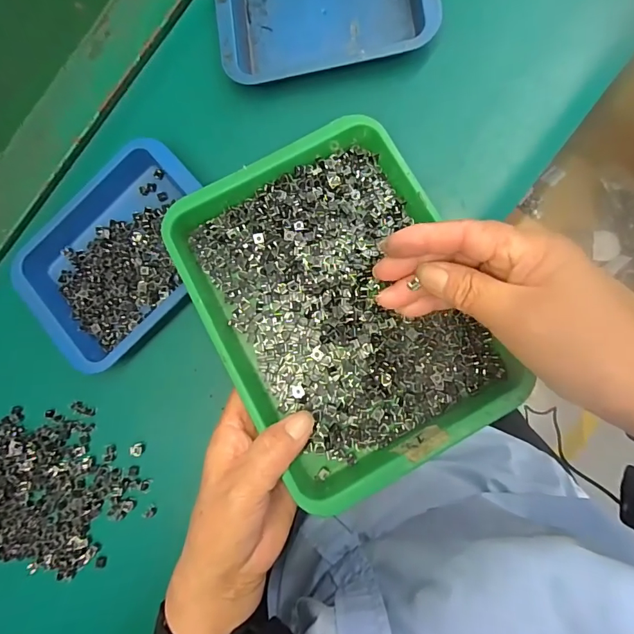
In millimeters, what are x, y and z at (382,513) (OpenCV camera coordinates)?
(59, 176, 392)

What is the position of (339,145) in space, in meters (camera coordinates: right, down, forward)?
(0.016, -0.122, 0.294)

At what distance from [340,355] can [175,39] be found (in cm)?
28.8

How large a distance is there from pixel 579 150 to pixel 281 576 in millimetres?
1058

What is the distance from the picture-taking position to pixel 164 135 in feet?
1.114

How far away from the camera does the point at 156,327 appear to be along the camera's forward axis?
31.0 centimetres

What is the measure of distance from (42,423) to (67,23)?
1.175 ft

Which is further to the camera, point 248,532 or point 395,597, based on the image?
point 395,597

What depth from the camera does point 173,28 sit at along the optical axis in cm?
33.1

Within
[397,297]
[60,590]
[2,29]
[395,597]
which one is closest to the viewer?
[397,297]

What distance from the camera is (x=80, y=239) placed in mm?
337

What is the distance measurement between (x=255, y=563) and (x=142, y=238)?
238mm

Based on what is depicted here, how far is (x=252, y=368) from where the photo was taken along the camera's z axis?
280 millimetres

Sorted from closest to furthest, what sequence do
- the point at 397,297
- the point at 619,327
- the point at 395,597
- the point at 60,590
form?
the point at 619,327 → the point at 397,297 → the point at 395,597 → the point at 60,590

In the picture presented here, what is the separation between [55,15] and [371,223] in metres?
0.360

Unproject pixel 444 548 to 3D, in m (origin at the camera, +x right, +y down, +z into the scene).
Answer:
(0.079, 0.142, 0.270)

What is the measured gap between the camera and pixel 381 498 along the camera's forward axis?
1.341 feet

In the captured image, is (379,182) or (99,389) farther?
(99,389)

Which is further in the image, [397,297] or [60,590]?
[60,590]

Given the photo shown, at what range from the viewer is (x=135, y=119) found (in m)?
0.339

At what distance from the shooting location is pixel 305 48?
31.2cm

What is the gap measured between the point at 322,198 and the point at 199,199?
8.2 cm

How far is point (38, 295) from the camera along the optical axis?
32.1 cm
